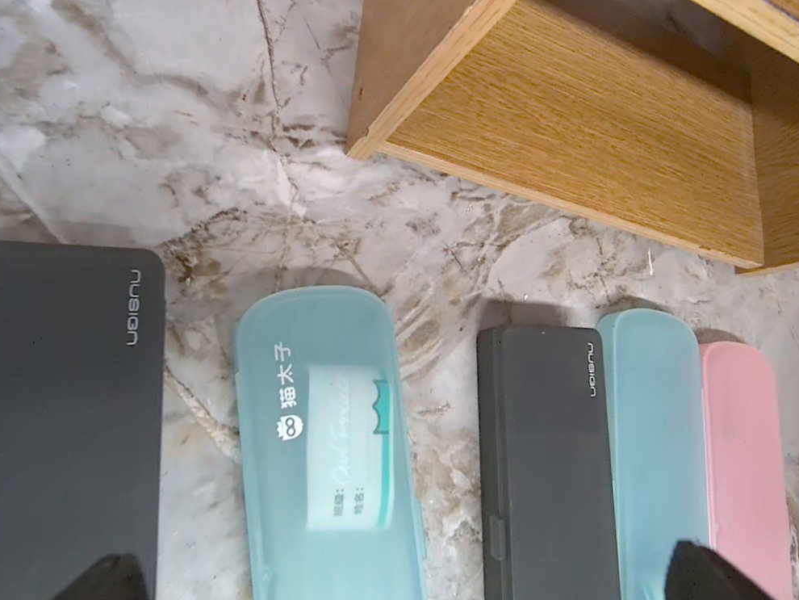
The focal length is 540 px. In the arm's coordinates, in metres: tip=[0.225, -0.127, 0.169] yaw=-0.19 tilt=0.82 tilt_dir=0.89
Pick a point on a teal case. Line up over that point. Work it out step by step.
Teal case: at (648, 438)
Where the gripper would land: (247, 482)
Error right in the picture ≈ 0.227 m
Error up in the picture ≈ 0.011 m
Picture right, in the arm's axes = (cos(yaw), sin(yaw)) = (cos(-0.19), sin(-0.19)) = (0.982, -0.189)
Picture up, in the arm's axes = (-sin(yaw), cos(yaw)) = (0.189, 0.982)
Move = error right × picture right + error up × picture up = 0.227 × (0.982, -0.189) + 0.011 × (0.189, 0.982) = (0.225, -0.032) m
Goal = tip + move = (0.225, -0.127) + (0.225, -0.032) = (0.450, -0.159) m
Length of the move = √(0.225² + (-0.032)²) = 0.227 m
Lined up before moving (within 0.02 m)? 0.227 ≥ 0.02, so no
